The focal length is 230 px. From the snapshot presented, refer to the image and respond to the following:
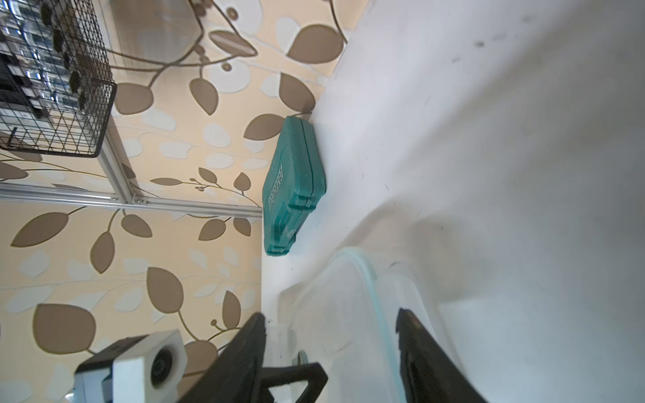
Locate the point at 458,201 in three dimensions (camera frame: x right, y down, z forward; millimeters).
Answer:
(102, 3, 176)

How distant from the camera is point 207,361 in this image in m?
0.67

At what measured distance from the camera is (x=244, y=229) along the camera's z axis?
880mm

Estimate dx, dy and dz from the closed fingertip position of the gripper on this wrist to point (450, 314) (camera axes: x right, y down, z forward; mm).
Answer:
(93, 33, 78)

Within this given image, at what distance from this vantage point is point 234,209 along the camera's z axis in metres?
0.86

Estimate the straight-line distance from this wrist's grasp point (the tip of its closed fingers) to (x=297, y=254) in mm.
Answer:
386

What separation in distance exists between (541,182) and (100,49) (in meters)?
0.58

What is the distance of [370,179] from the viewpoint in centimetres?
27.8

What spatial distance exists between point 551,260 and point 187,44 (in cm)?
51.0

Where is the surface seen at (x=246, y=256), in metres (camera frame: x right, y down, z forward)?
(-0.302, 0.204, 0.841)

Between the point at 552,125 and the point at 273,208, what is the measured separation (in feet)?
1.40

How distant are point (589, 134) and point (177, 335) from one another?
30.8cm

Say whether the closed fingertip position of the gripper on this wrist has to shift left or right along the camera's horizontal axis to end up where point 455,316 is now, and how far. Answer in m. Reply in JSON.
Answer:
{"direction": "right", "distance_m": 0.095}

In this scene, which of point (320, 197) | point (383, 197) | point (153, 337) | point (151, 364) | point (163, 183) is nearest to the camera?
point (151, 364)

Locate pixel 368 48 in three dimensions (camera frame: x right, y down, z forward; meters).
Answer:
(0.057, -0.194, 0.315)

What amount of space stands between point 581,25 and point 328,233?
12.17 inches

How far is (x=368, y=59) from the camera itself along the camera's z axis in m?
0.31

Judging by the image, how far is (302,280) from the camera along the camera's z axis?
43.6 cm

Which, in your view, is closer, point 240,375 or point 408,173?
point 240,375

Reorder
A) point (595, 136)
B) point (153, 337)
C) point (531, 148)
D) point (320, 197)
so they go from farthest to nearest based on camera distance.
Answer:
point (320, 197) → point (153, 337) → point (531, 148) → point (595, 136)

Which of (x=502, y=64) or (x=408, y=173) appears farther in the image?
(x=408, y=173)

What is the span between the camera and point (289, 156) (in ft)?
1.33

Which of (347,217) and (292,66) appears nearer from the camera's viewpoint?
(347,217)

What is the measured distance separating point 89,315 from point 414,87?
91.0 cm

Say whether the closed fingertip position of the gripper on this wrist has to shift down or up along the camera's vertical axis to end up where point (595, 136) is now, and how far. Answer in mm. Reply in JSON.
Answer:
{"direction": "up", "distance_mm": 80}

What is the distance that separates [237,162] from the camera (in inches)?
25.30

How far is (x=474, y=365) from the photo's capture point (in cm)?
15.5
